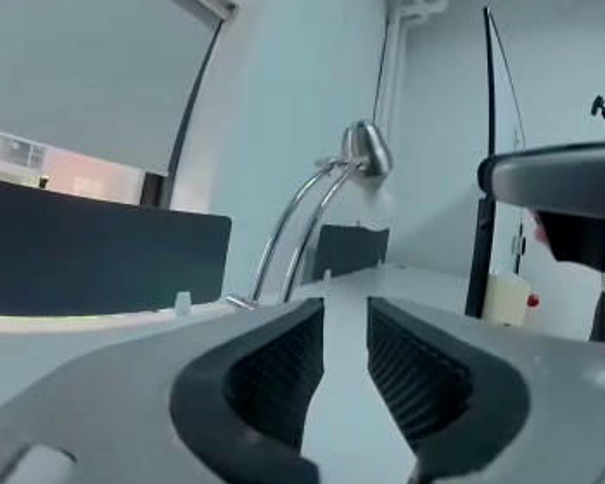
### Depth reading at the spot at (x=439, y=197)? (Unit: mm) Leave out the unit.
1517

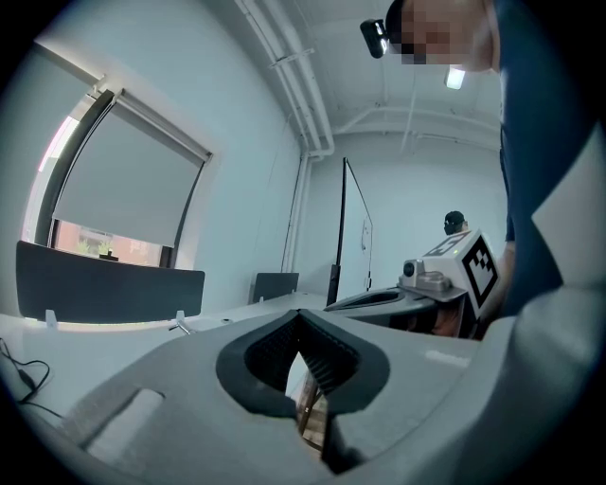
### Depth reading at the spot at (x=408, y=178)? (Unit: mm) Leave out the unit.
1628

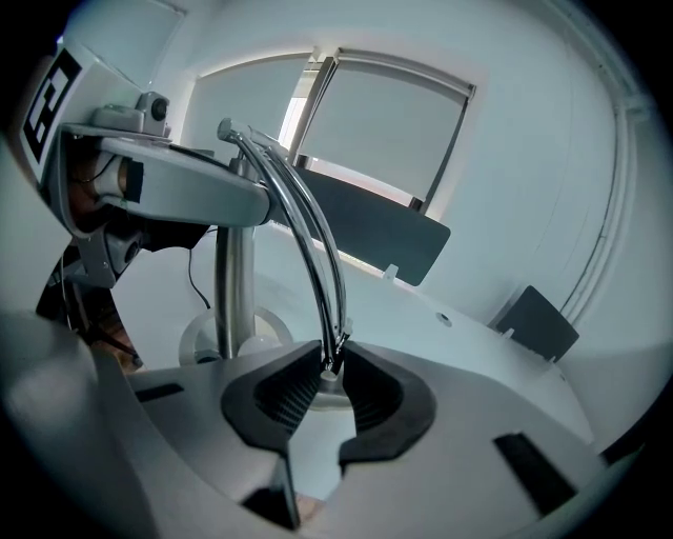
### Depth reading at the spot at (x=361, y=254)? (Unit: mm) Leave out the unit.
566

